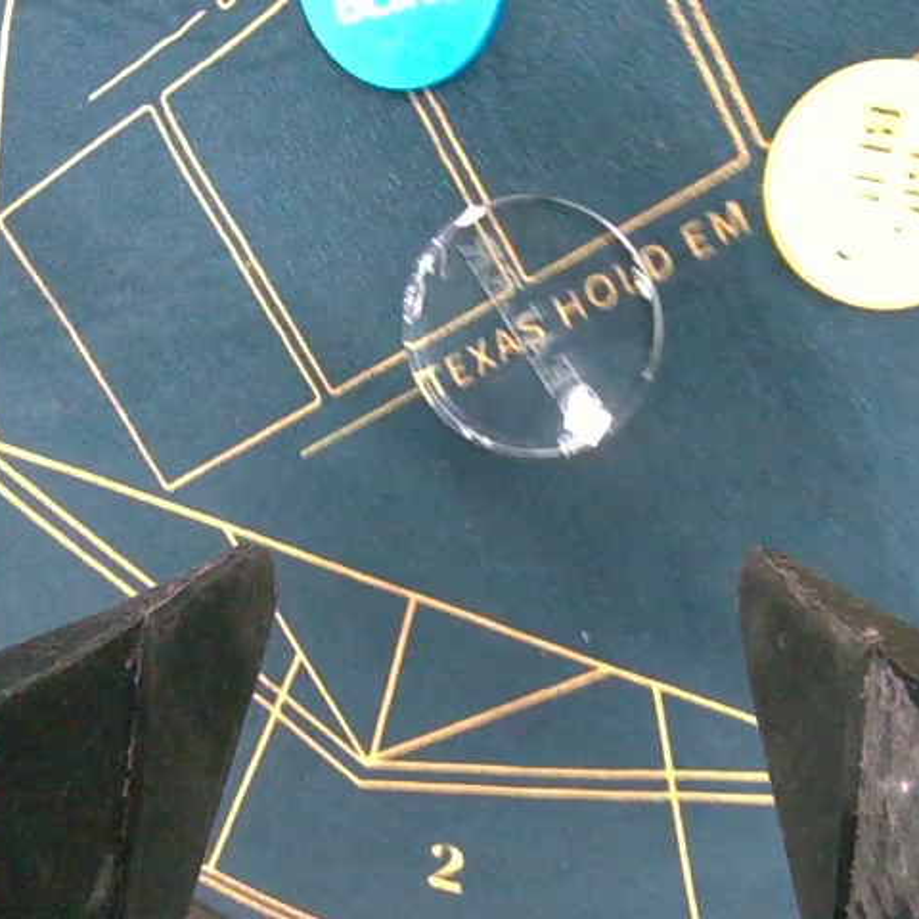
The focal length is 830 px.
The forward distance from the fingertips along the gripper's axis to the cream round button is 80 mm.
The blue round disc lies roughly 124 mm from the fingertips.
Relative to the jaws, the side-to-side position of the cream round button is 82 mm to the right.
